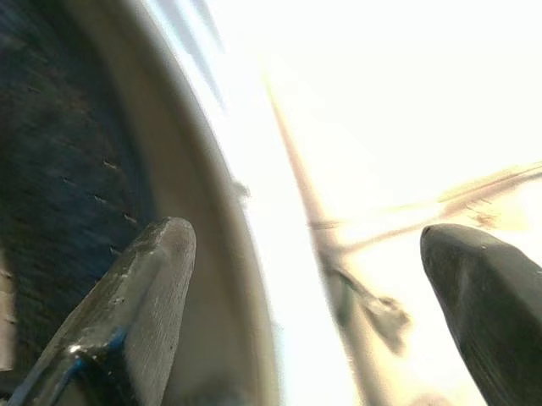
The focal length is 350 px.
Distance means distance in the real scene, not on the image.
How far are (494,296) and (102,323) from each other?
0.073 meters

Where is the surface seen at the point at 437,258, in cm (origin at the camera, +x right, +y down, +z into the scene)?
(4.2, 1.4, 8.9)

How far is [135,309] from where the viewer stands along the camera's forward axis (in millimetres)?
60

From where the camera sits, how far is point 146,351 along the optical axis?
0.206 feet

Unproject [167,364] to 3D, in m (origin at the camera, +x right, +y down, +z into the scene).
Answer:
(-0.024, 0.036, 0.076)

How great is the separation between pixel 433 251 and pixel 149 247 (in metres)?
0.072

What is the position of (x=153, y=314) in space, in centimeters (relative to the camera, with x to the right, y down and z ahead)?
(-2.3, 2.1, 6.6)

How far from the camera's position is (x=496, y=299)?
6.7cm

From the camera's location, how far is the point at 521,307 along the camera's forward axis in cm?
6.1

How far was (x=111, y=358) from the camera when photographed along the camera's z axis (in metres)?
0.054

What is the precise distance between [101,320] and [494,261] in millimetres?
74

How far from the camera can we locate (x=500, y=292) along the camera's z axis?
66mm

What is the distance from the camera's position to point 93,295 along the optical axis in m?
0.064

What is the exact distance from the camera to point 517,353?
62 millimetres

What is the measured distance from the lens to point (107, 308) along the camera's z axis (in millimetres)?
60
